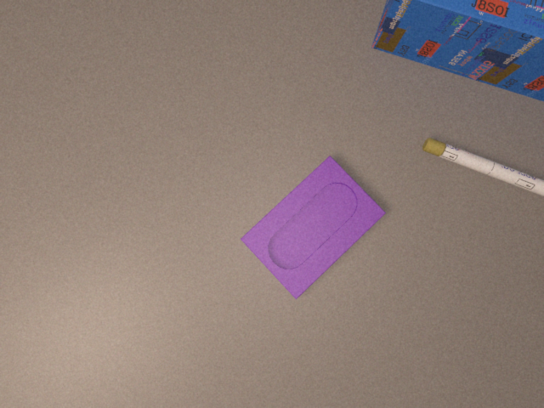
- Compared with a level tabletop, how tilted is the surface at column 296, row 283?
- approximately 0 degrees
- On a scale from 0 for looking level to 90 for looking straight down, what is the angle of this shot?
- approximately 84 degrees
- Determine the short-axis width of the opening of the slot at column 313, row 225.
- approximately 0.027 meters
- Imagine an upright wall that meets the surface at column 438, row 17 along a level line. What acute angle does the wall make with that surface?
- approximately 0 degrees
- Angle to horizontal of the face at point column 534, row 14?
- approximately 0 degrees
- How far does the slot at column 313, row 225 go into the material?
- approximately 0.003 meters
